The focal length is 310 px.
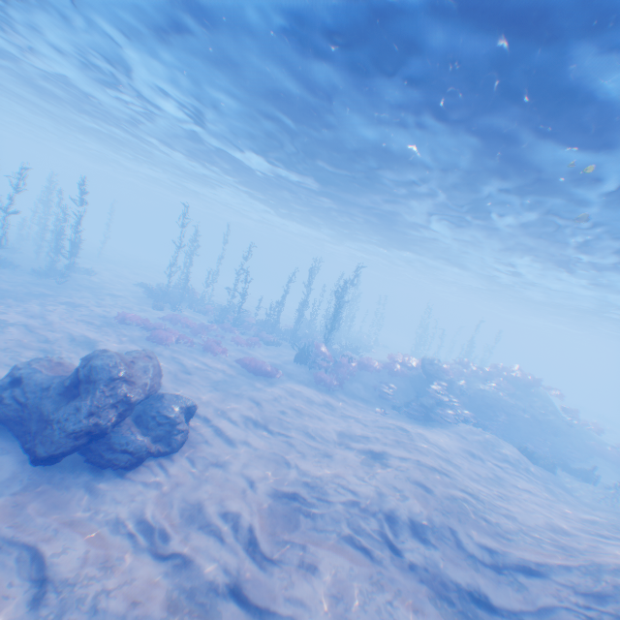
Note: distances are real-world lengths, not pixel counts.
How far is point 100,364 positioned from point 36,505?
335cm

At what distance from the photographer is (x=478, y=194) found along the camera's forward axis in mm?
15047

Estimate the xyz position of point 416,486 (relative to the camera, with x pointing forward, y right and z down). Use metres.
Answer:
(9.89, 3.38, 5.64)

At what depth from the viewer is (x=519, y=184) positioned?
12.8 metres

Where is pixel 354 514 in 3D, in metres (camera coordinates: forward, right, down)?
(8.38, 1.19, 5.54)

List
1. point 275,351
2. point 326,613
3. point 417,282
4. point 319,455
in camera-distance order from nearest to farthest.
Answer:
point 326,613 < point 319,455 < point 275,351 < point 417,282

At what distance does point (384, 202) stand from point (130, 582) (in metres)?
21.6

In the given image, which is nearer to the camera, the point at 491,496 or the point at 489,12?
the point at 489,12

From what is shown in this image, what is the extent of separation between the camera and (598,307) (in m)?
31.2

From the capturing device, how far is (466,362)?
88.0 feet

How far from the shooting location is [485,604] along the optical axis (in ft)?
21.9

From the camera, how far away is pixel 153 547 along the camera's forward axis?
20.7 feet

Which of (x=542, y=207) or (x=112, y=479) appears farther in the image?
(x=542, y=207)

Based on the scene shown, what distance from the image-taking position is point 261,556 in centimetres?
665

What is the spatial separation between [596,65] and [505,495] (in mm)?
13052

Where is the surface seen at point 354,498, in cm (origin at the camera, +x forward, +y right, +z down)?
(907, 129, 551)

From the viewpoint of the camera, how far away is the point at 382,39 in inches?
315

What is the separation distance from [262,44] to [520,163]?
980 centimetres

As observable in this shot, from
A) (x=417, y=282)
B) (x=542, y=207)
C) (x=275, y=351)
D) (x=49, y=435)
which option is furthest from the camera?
(x=417, y=282)

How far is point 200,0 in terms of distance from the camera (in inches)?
347

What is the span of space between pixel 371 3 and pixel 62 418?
12205mm

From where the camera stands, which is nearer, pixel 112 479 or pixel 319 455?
pixel 112 479

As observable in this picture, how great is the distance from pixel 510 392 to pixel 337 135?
23.0 m
